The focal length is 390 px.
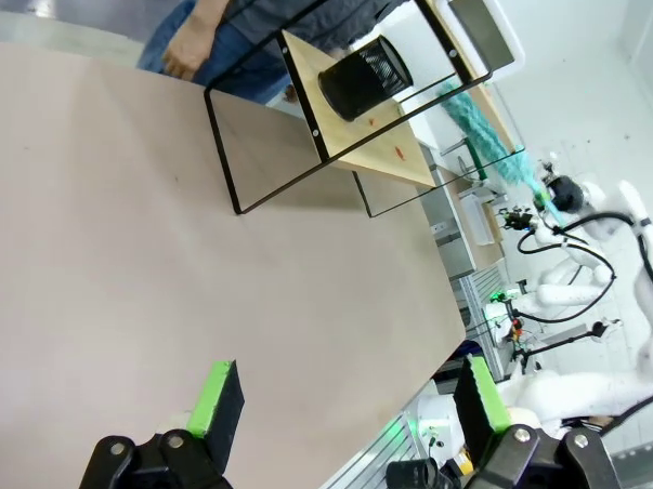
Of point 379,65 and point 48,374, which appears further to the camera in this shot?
point 379,65

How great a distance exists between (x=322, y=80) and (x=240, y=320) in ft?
1.097

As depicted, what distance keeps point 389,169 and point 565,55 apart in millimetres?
3674

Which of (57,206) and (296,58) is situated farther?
(296,58)

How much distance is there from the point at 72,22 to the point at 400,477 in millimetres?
1987

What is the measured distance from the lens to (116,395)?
0.993ft

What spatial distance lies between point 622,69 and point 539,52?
34.75 inches

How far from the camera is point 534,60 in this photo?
9.969 feet

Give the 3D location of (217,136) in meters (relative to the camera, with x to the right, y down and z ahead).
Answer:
(-0.166, -0.165, 0.565)

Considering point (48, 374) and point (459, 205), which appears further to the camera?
point (459, 205)

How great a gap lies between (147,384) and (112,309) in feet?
0.263

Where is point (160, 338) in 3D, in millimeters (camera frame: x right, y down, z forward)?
(-171, 94, 369)

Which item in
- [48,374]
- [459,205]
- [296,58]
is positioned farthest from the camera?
[459,205]

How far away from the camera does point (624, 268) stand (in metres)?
2.714

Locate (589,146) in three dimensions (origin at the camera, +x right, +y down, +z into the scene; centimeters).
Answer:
(240.7, -94.1, 296.1)

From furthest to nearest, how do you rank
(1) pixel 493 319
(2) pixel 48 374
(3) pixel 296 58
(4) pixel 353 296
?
(1) pixel 493 319 > (4) pixel 353 296 > (3) pixel 296 58 > (2) pixel 48 374

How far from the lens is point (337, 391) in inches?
22.05

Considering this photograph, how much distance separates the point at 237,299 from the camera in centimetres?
47.9

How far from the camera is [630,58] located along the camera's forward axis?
2653 mm

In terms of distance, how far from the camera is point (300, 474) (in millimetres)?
431

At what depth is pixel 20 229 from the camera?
0.926 feet

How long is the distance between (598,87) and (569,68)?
342 millimetres

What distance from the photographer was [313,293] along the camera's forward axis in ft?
2.015
